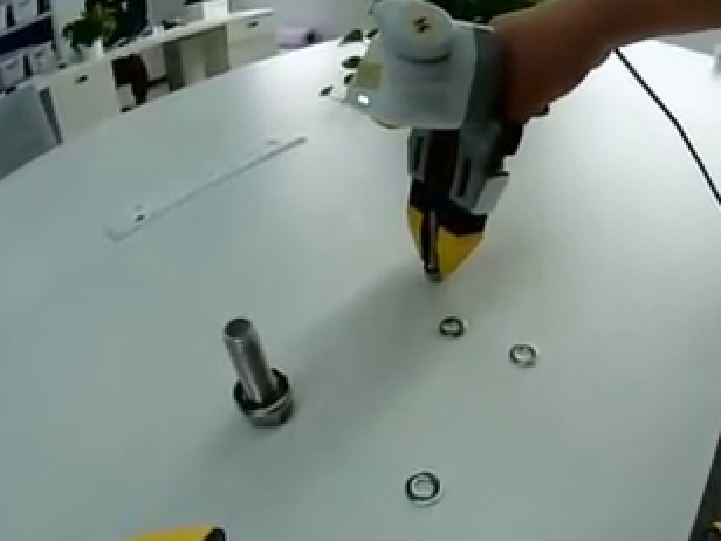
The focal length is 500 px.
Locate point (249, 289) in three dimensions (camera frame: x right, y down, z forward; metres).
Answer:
(-0.090, 0.014, 0.394)

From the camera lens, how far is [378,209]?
48.1cm

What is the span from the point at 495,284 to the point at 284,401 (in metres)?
0.183

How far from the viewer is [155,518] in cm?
23.2

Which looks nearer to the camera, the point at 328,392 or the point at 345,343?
the point at 328,392

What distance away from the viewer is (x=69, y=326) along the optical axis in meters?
0.382

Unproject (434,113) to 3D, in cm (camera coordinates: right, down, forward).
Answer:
(3.7, -8.5, 25.8)

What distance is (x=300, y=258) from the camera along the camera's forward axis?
42.1cm

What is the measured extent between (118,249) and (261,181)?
0.592ft

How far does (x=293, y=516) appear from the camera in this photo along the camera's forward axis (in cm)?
22.9

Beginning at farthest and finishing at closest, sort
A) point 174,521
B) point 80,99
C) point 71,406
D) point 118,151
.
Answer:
point 80,99 → point 118,151 → point 71,406 → point 174,521

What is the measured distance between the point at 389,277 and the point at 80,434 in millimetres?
258

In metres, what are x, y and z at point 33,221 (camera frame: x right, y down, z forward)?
(-0.466, -0.080, 0.592)

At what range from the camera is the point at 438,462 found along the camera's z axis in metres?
0.246

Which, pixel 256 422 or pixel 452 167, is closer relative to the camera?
pixel 256 422

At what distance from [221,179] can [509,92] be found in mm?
407

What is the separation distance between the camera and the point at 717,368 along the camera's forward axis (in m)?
0.266

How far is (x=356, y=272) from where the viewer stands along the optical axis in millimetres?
396

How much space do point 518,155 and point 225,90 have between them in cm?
70.0

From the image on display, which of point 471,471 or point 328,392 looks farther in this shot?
point 328,392

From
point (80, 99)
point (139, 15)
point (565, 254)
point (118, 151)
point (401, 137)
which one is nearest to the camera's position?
point (565, 254)

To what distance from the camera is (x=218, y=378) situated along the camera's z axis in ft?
1.035

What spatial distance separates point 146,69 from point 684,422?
10.471 ft
